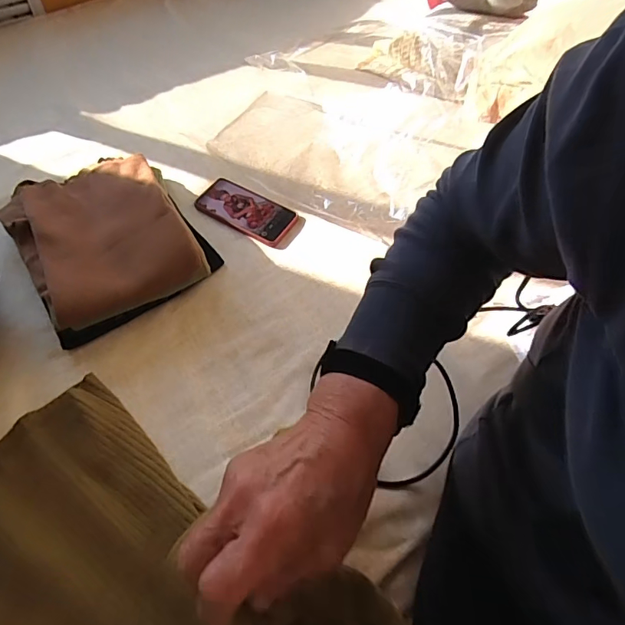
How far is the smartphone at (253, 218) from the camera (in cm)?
75.4
